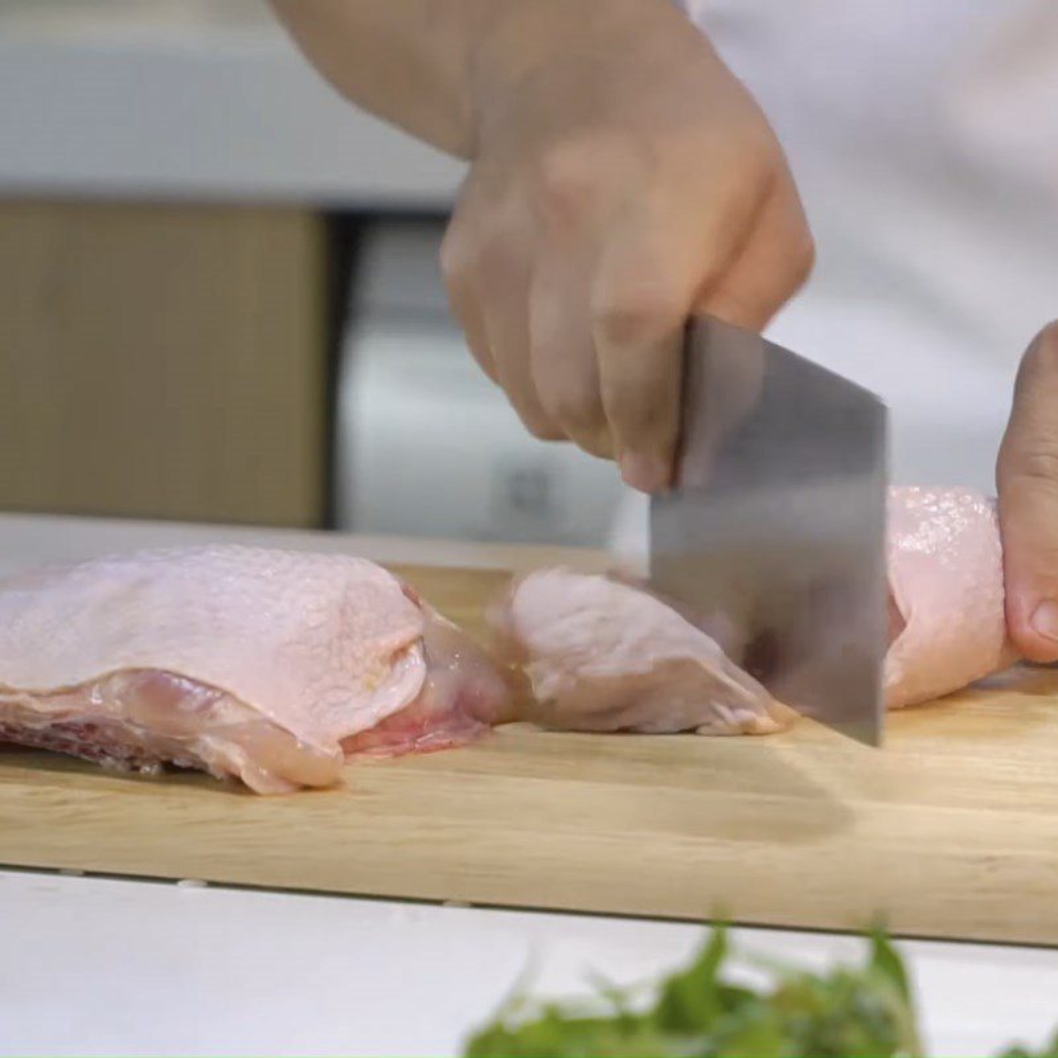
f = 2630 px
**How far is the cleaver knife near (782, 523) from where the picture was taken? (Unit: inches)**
About 26.5 inches from the camera.

